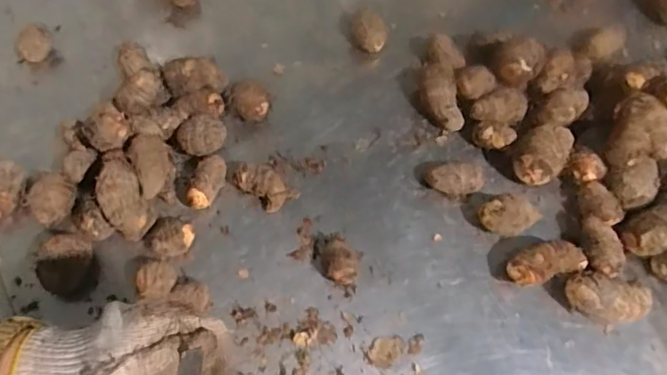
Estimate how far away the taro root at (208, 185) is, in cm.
60.0
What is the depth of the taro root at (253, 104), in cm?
64.9
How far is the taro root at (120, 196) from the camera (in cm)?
55.9
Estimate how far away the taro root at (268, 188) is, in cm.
59.8
